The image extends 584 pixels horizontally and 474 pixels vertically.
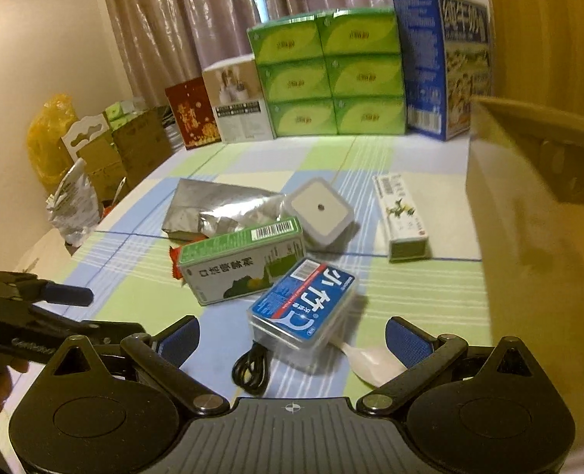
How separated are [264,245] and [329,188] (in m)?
0.103

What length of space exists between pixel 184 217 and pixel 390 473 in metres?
0.327

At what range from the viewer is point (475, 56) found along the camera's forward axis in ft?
1.246

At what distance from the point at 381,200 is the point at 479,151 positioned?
0.395 ft

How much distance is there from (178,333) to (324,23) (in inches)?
19.18

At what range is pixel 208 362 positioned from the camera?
21.2 cm

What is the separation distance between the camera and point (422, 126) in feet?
1.499

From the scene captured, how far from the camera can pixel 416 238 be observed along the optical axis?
0.241 metres

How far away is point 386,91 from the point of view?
0.430 m

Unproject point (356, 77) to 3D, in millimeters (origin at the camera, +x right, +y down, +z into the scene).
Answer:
(110, -274, 431)

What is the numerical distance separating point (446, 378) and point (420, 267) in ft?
0.647

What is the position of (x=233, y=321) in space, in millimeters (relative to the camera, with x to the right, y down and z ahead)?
(-51, 74, 242)

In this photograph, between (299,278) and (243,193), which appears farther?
(243,193)

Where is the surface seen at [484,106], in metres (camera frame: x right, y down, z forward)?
(0.209, -0.146, 0.240)

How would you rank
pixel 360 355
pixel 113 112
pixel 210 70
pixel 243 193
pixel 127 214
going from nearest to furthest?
1. pixel 360 355
2. pixel 243 193
3. pixel 127 214
4. pixel 210 70
5. pixel 113 112

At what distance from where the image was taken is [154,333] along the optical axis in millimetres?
243

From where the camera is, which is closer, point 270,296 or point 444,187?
point 270,296

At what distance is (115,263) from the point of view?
349 millimetres

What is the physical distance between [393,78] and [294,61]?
17.3 centimetres

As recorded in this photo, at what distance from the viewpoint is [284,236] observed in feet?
0.786

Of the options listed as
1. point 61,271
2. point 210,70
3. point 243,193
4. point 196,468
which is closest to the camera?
point 196,468

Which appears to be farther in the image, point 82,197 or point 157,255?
point 82,197

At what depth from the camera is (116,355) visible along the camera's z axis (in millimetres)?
71
